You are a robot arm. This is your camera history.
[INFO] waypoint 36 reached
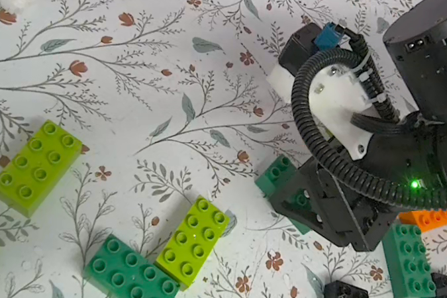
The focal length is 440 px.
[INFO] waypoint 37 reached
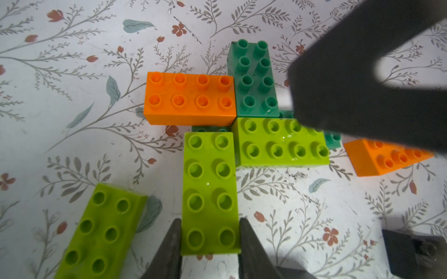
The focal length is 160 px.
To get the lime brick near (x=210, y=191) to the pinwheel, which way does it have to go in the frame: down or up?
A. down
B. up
B
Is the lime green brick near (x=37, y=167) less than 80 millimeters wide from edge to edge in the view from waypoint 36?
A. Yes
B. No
A
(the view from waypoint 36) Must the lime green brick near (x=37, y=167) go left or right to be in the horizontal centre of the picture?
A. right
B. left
A
